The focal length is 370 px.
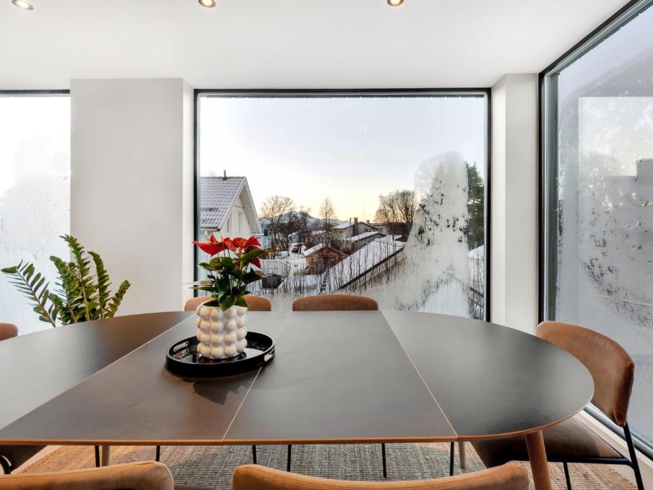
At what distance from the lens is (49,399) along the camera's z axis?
969mm

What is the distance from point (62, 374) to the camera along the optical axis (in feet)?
3.77

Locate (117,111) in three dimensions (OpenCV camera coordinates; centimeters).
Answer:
(-181, -116, 325)

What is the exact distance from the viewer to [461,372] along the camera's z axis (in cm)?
112

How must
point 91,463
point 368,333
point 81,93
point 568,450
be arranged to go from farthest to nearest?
point 81,93 > point 91,463 > point 368,333 > point 568,450

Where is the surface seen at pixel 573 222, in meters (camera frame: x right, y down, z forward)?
(1.81, -0.17, 2.65)

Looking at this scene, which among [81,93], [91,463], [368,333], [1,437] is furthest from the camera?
[81,93]

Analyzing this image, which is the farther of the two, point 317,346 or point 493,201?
point 493,201

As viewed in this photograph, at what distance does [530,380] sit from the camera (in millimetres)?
1050

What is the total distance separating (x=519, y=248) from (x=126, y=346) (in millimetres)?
2958

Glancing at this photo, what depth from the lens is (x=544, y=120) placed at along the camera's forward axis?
3.03m

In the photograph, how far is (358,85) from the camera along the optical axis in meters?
3.36

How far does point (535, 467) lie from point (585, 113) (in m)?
2.46

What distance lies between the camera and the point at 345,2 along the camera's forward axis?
218 cm

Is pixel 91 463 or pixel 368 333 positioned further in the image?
pixel 91 463

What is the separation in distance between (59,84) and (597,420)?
5130 millimetres

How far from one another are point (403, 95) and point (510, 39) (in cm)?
109

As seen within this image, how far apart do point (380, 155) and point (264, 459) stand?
106 inches

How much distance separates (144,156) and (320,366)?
9.27 feet

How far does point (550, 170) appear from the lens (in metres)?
2.96

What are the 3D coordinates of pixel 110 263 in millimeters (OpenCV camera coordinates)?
(-1887, 163, 3258)

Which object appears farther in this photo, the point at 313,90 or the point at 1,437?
the point at 313,90

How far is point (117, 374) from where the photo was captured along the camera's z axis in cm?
114
